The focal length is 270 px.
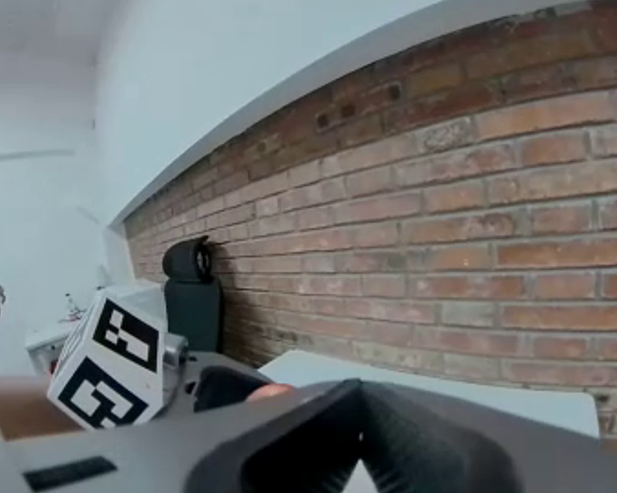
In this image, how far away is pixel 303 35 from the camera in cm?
44.1

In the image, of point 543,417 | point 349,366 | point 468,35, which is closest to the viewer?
point 543,417

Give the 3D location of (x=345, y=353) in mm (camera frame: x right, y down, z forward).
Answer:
(90, 279, 688)

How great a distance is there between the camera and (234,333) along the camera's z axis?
3.516 feet

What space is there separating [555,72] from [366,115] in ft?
1.20

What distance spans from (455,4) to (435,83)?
0.511 feet

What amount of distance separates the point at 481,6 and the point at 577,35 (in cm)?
17.4

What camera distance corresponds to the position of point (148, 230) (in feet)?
5.30

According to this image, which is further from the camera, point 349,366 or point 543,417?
point 349,366

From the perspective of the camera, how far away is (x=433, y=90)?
428mm

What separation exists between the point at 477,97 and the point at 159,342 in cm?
54.5

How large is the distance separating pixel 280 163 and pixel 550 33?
25.95 inches

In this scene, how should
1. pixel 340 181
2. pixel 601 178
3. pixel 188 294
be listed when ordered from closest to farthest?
pixel 601 178, pixel 340 181, pixel 188 294

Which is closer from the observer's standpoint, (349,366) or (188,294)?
(349,366)

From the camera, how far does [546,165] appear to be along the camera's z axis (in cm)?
32.0

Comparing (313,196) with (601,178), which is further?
(313,196)

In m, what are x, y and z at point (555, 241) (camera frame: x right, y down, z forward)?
(0.388, -0.008, 0.326)

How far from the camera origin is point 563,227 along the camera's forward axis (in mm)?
315

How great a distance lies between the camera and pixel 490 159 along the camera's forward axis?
0.38m

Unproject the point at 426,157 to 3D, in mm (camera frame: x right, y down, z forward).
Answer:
(212, -167, 464)

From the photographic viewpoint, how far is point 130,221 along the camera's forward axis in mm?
1924

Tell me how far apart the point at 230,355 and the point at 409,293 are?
2.906ft

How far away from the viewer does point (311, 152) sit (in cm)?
65.4
